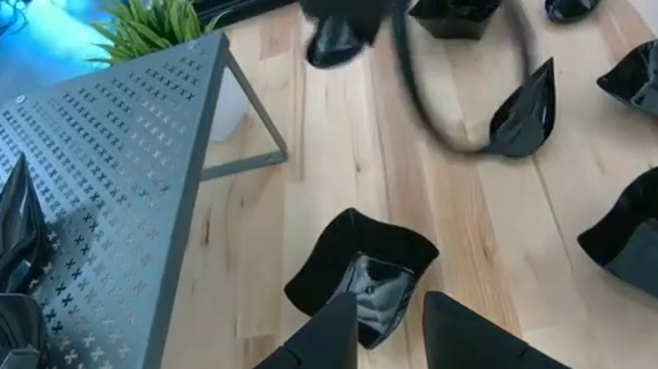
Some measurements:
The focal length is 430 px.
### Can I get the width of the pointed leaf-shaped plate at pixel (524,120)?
About 0.045 m

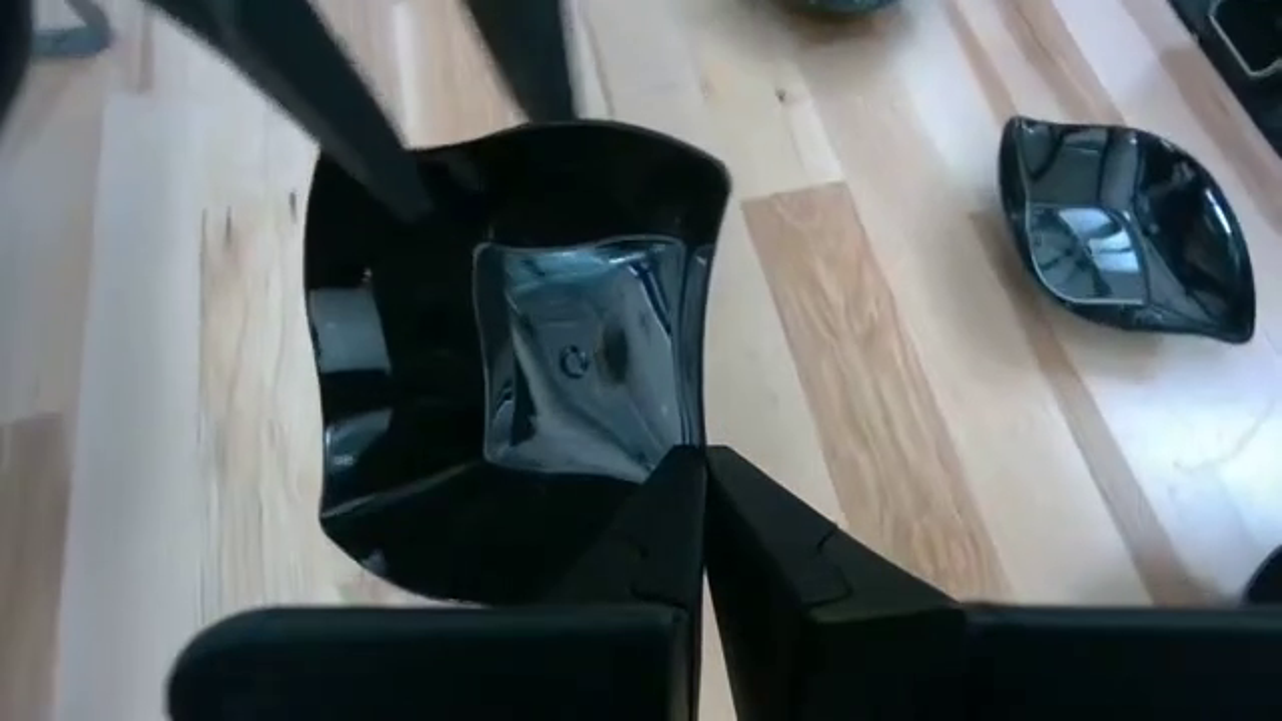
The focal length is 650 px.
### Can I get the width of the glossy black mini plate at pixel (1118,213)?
About 0.082 m

